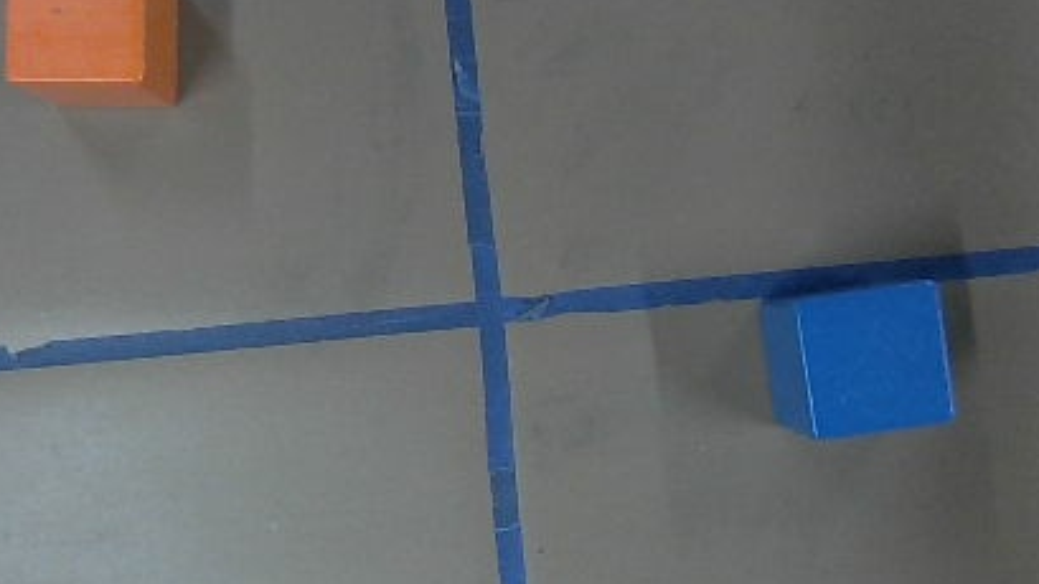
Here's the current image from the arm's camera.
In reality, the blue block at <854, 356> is 0.059 m wide.
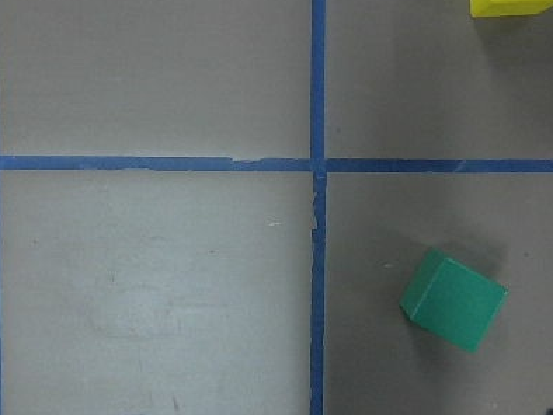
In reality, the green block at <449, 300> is 0.061 m wide.
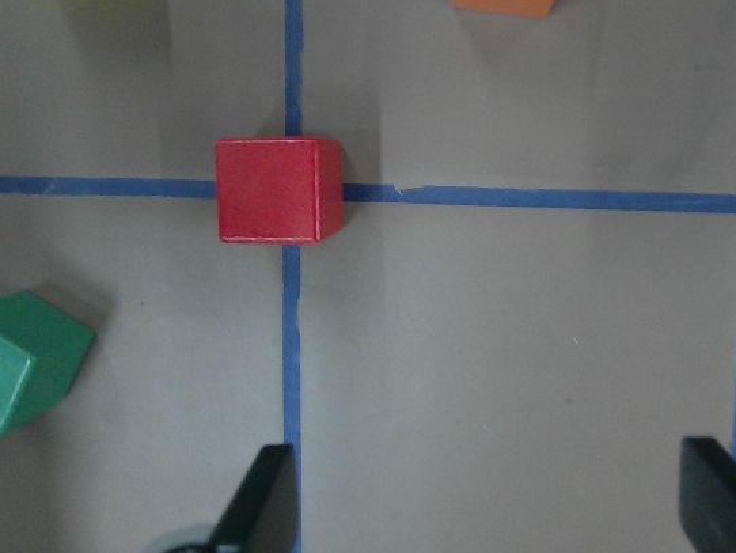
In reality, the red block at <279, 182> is 0.060 m wide.
